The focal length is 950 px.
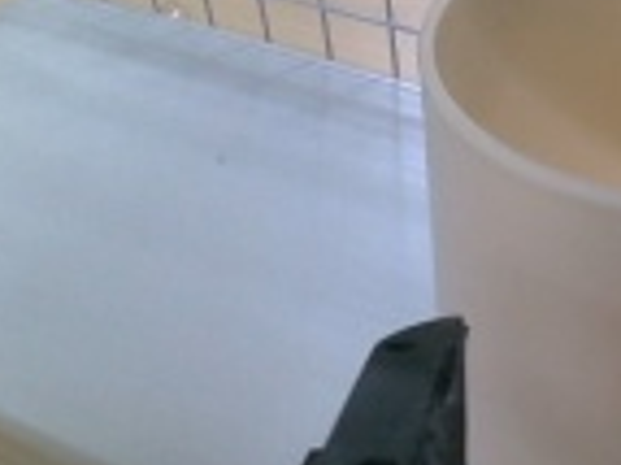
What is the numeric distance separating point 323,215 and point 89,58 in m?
0.123

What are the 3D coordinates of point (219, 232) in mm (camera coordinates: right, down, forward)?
(-23, 1, 268)

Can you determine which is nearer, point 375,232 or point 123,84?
point 375,232

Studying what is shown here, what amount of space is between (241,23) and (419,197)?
13.8 centimetres

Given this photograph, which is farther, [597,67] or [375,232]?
[375,232]

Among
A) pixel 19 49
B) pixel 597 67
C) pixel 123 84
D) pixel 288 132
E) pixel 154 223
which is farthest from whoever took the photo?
pixel 19 49

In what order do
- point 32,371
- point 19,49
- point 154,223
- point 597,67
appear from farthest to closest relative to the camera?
1. point 19,49
2. point 154,223
3. point 32,371
4. point 597,67

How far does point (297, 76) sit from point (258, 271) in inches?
3.62

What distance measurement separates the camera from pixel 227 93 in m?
0.321

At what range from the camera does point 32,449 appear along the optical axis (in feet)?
0.796

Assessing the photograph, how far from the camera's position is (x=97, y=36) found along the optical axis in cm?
36.1

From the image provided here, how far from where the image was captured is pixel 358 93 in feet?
1.014

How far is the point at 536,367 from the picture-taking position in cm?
14.2

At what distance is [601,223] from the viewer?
119 millimetres

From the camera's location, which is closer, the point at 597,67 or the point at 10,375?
the point at 597,67

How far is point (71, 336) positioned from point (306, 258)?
5.9cm

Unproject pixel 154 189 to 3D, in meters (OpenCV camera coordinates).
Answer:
(-0.042, -0.012, 0.288)

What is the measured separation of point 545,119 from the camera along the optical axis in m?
0.184

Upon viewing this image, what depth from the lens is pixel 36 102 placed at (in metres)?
0.333

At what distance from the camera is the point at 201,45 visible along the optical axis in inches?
13.62

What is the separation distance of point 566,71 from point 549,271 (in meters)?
0.066

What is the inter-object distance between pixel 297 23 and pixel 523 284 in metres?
0.251

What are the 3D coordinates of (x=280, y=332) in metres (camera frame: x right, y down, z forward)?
(-0.007, 0.024, 0.236)
